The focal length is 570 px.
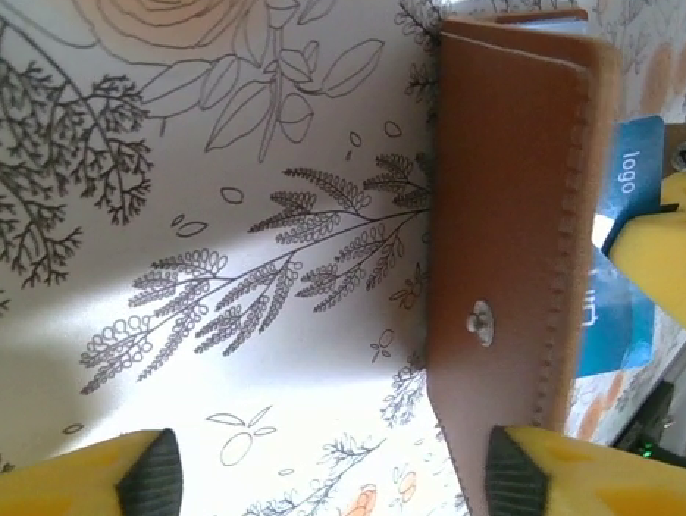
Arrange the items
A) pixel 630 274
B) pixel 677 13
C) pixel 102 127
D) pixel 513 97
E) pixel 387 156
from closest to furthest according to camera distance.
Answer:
pixel 102 127, pixel 513 97, pixel 387 156, pixel 630 274, pixel 677 13

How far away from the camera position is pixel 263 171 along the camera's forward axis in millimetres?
111

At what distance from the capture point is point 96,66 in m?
0.082

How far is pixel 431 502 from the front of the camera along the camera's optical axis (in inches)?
8.41

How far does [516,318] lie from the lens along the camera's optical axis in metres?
0.117

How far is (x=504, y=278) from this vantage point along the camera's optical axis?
4.73 inches

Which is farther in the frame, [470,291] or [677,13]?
[677,13]

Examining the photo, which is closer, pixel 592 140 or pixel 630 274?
pixel 592 140

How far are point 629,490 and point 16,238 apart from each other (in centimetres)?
8.8

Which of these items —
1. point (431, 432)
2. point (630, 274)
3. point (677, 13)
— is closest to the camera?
point (630, 274)

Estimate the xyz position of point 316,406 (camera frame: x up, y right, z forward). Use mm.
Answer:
(-37, -7, 145)

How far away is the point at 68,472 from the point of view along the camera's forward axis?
0.075 m

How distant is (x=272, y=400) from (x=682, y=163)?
6.00 inches

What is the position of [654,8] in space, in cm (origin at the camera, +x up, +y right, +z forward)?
(10.6, 13.2, 24.2)

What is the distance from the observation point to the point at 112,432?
102mm

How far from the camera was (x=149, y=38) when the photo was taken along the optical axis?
8.6 cm

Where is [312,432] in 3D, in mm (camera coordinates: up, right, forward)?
(-45, -8, 147)

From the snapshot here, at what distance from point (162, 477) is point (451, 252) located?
3.50 inches

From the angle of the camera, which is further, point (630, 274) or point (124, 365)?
point (630, 274)

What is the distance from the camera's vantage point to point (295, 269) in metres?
0.125

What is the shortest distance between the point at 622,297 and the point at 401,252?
0.071 metres

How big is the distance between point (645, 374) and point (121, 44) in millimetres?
459
